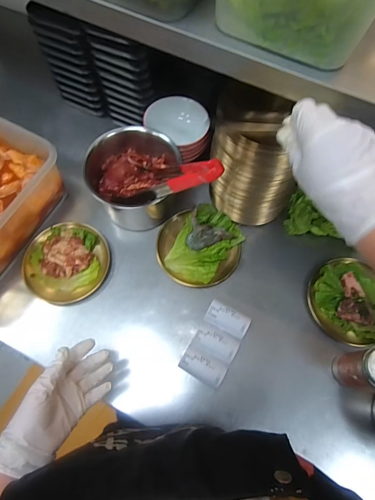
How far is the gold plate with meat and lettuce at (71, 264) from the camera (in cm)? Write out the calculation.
Opposite edges: (22, 262), (111, 262)
Real size ~ 17.6 cm
Apparent size = 111 - 22 = 89 px
Focal length ~ 310 px
Distance = focal length * real size / apparent size = 310 * 17.6 / 89 = 61.3 cm
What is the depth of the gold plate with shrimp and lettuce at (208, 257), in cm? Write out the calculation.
Opposite edges: (156, 241), (244, 241)
Real size ~ 17.5 cm
Apparent size = 244 - 156 = 88 px
Distance = focal length * real size / apparent size = 310 * 17.5 / 88 = 61.6 cm
